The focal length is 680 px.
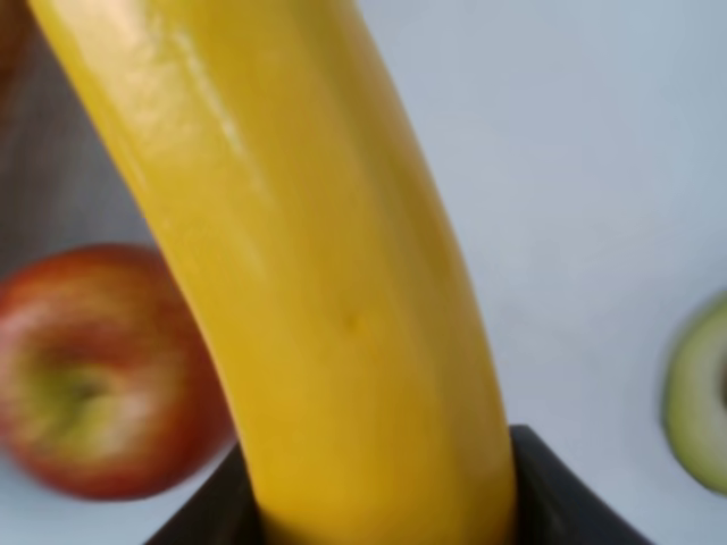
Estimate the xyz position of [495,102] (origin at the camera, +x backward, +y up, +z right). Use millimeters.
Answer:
(-234, 60, 46)

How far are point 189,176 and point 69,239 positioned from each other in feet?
0.67

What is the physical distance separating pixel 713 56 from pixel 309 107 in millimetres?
201

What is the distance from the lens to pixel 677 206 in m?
0.23

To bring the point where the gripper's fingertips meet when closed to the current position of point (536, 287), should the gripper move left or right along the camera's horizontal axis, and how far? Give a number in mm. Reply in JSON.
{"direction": "right", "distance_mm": 56}

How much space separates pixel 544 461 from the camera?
3.51 inches

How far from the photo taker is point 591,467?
23.8cm

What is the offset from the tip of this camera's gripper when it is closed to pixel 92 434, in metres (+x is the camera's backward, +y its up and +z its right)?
(-0.068, -0.012, -0.078)

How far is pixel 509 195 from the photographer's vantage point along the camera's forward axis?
23.6 centimetres

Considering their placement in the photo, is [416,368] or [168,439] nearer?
[416,368]

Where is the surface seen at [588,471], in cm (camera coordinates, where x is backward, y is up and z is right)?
(-23.8, -6.7, 7.8)

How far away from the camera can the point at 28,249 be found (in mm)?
259

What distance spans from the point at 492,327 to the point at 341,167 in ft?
0.58

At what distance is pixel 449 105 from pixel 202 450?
13.8cm

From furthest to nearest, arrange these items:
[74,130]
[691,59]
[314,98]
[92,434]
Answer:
[74,130], [691,59], [92,434], [314,98]

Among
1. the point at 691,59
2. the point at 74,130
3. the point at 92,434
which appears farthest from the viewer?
the point at 74,130

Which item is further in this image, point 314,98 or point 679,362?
point 679,362

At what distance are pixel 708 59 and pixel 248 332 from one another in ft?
0.68

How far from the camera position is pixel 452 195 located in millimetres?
238

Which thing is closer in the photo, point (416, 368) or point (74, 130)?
point (416, 368)

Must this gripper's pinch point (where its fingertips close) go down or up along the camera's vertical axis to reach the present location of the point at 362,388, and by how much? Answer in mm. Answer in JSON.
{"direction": "up", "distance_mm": 18}

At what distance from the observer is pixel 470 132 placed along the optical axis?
236mm

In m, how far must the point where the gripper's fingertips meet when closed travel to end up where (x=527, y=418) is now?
0.13

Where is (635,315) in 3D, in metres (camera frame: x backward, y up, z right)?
(-0.233, -0.013, 0.093)

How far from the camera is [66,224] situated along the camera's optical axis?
256 millimetres

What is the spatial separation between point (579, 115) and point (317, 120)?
0.593ft

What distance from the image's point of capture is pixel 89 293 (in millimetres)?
185
